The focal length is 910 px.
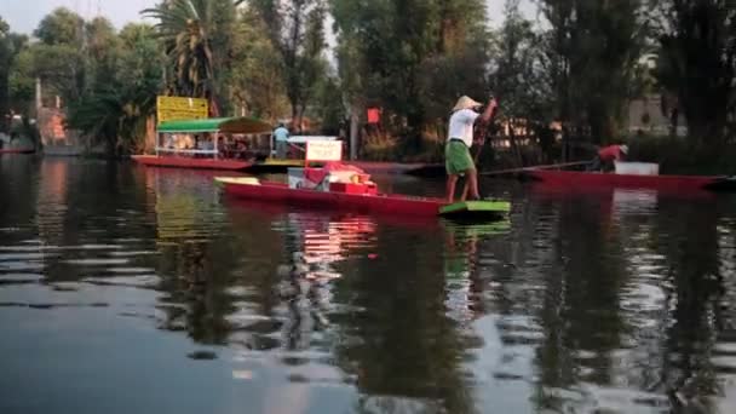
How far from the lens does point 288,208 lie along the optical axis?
586 inches

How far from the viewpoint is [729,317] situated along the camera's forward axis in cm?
636

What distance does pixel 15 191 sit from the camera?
19906mm

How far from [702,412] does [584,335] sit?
151 cm

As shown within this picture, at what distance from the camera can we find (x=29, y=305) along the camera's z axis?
670cm

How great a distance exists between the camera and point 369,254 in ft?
30.8

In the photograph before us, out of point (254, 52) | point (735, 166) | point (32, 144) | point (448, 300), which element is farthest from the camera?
point (32, 144)

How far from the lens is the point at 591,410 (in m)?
4.26

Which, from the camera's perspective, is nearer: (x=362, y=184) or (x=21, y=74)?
(x=362, y=184)

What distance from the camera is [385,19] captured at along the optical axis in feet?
123

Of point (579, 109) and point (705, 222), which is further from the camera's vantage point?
point (579, 109)

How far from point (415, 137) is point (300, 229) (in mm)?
25510

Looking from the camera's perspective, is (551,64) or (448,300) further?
(551,64)

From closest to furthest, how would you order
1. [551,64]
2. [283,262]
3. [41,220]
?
1. [283,262]
2. [41,220]
3. [551,64]

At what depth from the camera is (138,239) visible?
1077cm

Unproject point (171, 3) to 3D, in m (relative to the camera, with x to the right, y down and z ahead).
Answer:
(-11.14, -11.56, 51.78)

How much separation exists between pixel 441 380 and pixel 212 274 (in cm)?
380

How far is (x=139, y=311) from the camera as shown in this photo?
253 inches

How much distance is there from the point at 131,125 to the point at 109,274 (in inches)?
1797

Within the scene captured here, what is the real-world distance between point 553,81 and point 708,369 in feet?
83.2

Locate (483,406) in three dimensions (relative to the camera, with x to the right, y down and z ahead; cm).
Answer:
(55, 94, 433)

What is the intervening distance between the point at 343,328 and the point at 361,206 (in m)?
8.31

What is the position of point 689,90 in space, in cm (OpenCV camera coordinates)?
(919, -334, 2612)
